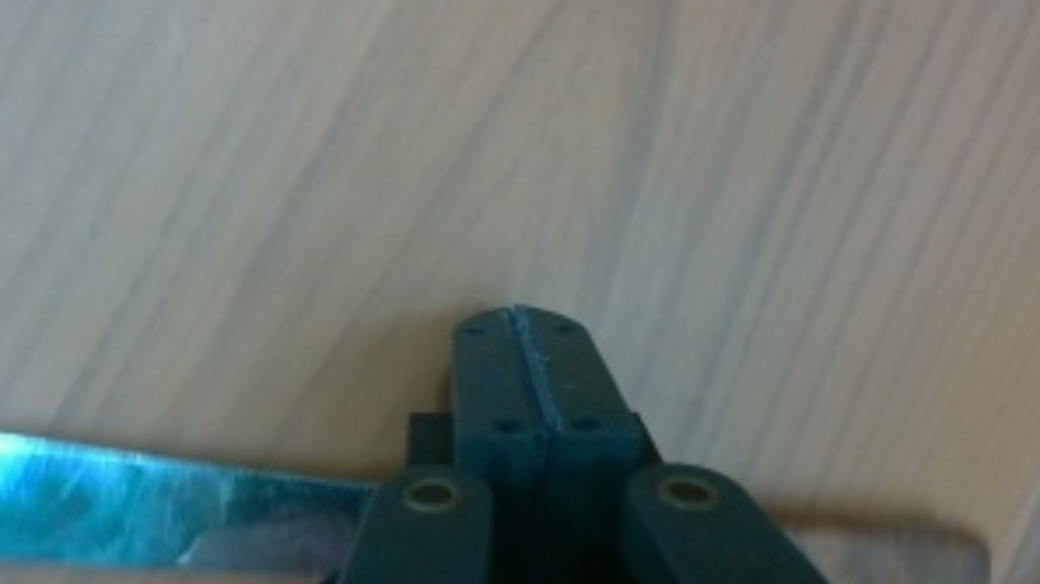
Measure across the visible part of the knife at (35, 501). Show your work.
Actual span: about 1.9 cm
Edges: (32, 560), (39, 438)
Span in pixels = sqrt((39 - 32)^2 + (560 - 438)^2) = 122 px
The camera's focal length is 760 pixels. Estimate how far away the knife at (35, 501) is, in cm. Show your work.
Distance from the camera = focal length * actual span / span in pixels = 760 * 1.9 / 122 = 11.8 cm
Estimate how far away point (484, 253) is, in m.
0.122
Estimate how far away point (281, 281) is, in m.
0.117
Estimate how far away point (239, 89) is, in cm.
11.4
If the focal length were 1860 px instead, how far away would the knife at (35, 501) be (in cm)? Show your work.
Distance from the camera = focal length * actual span / span in pixels = 1860 * 1.9 / 122 = 29.0 cm
